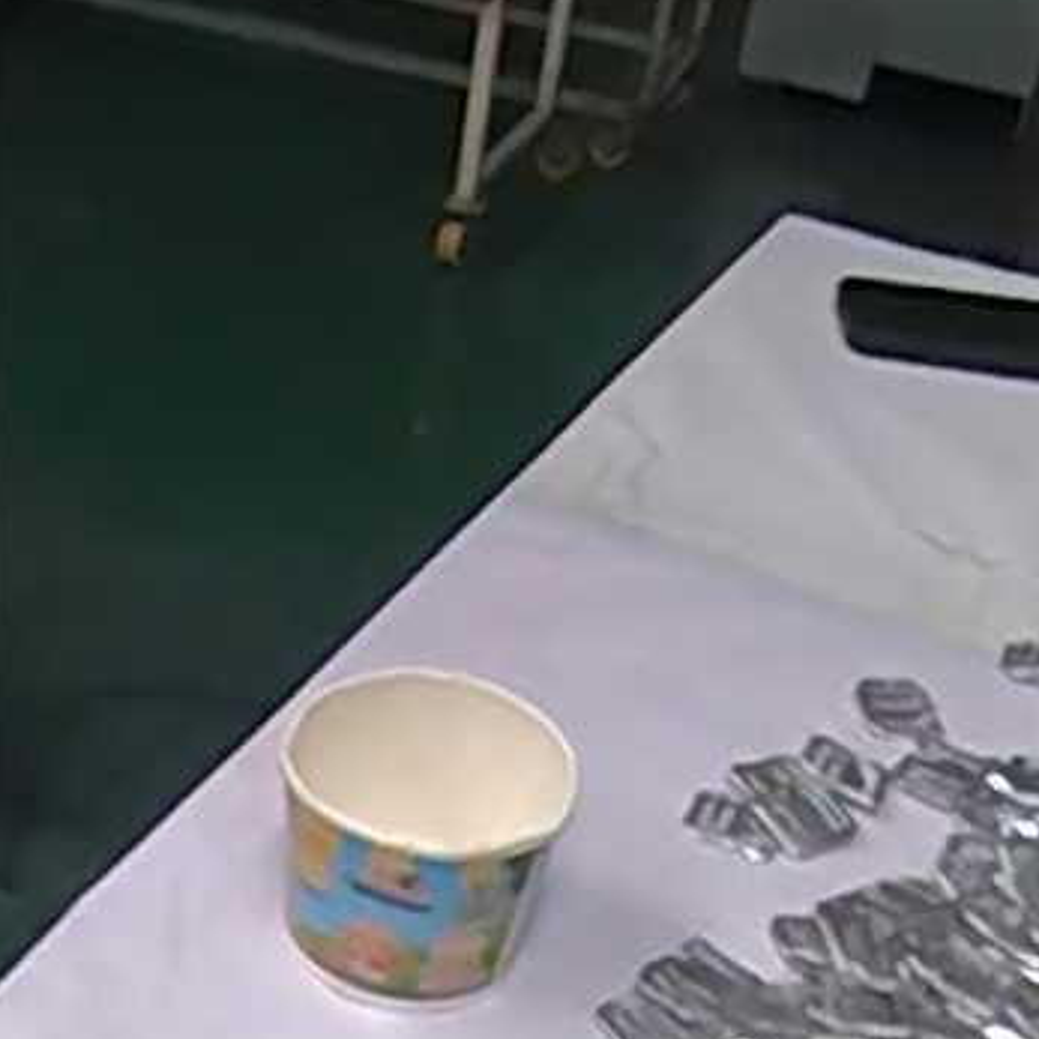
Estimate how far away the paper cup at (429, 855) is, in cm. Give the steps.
Opposite edges: (429, 670), (429, 1004)
Actual size ≈ 10.8 cm
Size in pixels = 1004 − 670 = 334 px
Focal length ≈ 1920 px
Distance from the camera = focal length × actual size ÷ size in pixels = 1920 × 10.8 ÷ 334 = 62.1 cm
